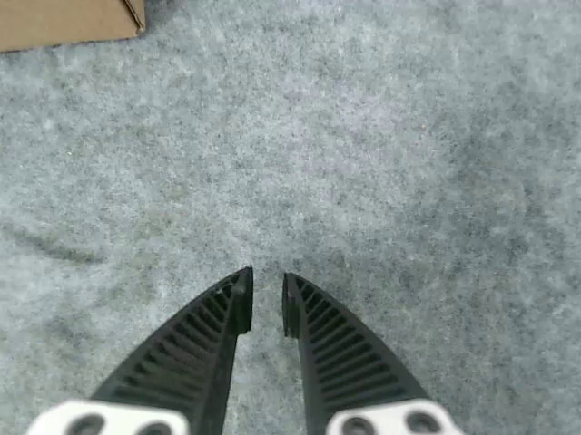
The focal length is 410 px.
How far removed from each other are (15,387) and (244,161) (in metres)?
0.11

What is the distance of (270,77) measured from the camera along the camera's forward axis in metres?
0.16

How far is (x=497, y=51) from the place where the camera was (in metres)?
0.16

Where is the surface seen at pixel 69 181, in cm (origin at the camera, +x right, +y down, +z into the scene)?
(-8.1, -1.3, 15.4)

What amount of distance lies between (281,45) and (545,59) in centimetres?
10.0

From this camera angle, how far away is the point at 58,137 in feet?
0.52

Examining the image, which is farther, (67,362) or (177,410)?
(67,362)

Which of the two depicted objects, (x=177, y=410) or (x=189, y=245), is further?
(x=189, y=245)

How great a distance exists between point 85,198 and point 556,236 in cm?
16.9

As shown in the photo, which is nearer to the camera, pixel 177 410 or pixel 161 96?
pixel 177 410

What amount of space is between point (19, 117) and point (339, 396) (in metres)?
0.16

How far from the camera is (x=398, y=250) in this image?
14.6 centimetres

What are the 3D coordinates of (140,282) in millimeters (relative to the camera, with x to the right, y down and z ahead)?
(-52, 24, 146)

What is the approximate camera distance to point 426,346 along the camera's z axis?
14.0 centimetres

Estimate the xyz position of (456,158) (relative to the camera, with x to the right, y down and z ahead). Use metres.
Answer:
(0.062, -0.021, 0.150)

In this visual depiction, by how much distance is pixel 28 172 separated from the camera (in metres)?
0.15

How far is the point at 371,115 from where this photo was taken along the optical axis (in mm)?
154

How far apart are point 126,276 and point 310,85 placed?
9.8 cm

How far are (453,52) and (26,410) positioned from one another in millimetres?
201

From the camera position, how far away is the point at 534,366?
0.452 feet

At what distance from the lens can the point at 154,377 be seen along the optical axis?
0.08m
